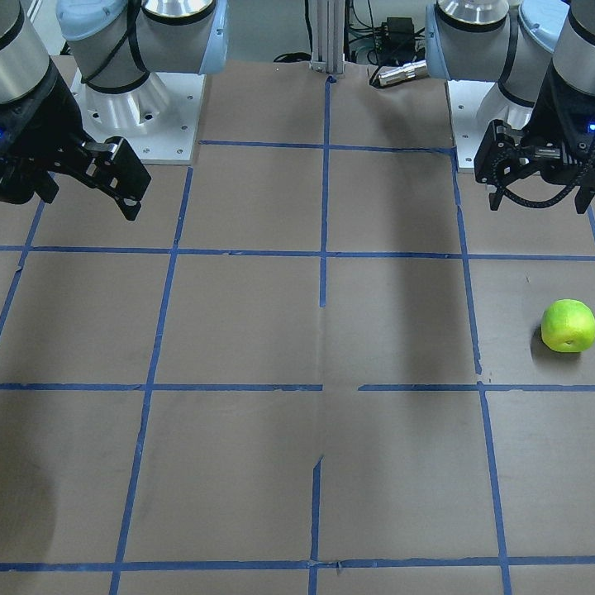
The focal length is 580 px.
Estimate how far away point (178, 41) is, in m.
0.909
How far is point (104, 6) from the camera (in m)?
0.883
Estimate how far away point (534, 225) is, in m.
1.026
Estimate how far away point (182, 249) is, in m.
0.958
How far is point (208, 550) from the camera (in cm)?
73.7
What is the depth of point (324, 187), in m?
1.036
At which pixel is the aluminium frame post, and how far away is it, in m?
(327, 15), 1.091 m
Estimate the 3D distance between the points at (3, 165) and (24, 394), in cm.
51.8
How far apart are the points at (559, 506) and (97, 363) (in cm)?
69.5
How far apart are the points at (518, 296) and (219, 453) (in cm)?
52.5
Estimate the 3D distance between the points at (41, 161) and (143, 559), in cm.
49.6
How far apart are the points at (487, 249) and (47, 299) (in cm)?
72.0
